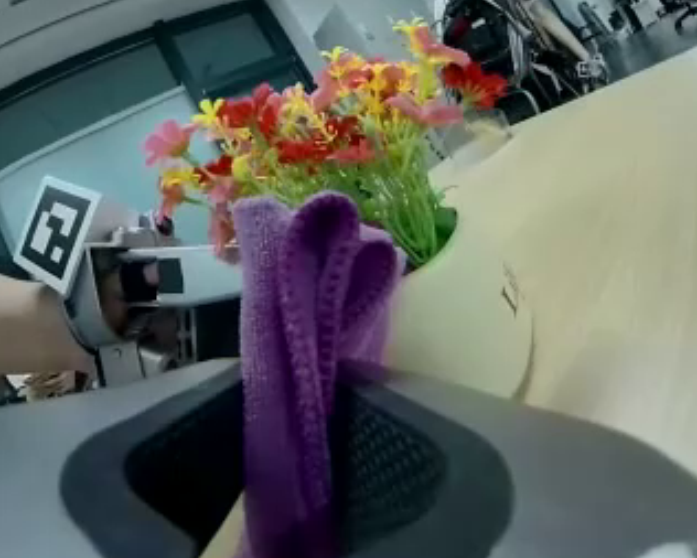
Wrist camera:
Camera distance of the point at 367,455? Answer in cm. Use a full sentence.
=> In this image, the depth of the point at 367,455 is roughly 8.8 cm.
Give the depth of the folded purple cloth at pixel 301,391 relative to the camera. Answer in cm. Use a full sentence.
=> Along the camera's viewing axis, the folded purple cloth at pixel 301,391 is 8.3 cm out.
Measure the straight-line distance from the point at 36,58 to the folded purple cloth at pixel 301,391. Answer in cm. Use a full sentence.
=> The vector from the point at 36,58 to the folded purple cloth at pixel 301,391 has a length of 296.2 cm.
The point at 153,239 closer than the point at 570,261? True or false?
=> true
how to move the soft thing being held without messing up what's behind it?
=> back away slowly, clear of the flowers
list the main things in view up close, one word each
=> cloth, flowers, pot, gripper, marker
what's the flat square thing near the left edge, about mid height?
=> It's a white square tag with a black-and-white pattern on it.
